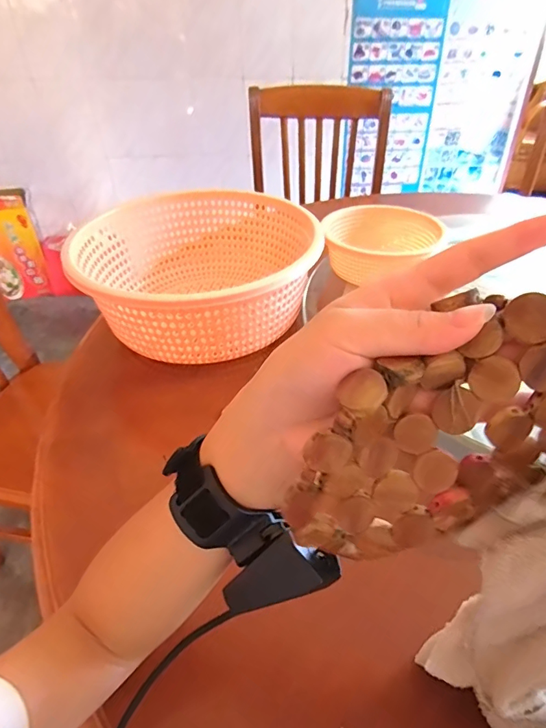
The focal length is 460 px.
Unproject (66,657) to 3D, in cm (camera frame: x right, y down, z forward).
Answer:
(-11.3, 16.2, 25.1)

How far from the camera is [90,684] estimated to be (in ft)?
0.85

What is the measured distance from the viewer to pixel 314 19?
1858mm

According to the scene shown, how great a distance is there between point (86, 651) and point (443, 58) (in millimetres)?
2339

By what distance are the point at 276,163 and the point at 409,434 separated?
1.41m

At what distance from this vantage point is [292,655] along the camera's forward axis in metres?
0.31

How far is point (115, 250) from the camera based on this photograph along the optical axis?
0.67 meters

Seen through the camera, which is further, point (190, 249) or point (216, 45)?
point (216, 45)

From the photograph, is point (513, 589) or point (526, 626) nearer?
point (513, 589)

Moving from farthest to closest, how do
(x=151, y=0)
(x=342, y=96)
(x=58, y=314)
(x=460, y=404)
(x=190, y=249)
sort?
(x=58, y=314)
(x=151, y=0)
(x=342, y=96)
(x=190, y=249)
(x=460, y=404)

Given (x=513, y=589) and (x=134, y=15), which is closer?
(x=513, y=589)

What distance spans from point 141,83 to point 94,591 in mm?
2181

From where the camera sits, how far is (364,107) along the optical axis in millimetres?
1330

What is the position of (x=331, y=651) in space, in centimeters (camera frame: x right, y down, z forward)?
(4.1, 20.2, 30.9)

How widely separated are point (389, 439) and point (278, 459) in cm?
5.5

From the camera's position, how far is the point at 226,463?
23.1 cm

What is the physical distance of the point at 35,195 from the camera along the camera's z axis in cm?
214.2

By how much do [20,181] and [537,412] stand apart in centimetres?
242.0

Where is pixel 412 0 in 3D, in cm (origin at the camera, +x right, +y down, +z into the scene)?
(53.8, -138.7, 181.6)

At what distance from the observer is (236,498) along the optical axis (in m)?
0.23

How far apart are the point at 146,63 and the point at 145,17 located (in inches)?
5.75

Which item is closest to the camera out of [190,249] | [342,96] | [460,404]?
[460,404]

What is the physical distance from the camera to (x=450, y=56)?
193.0 cm
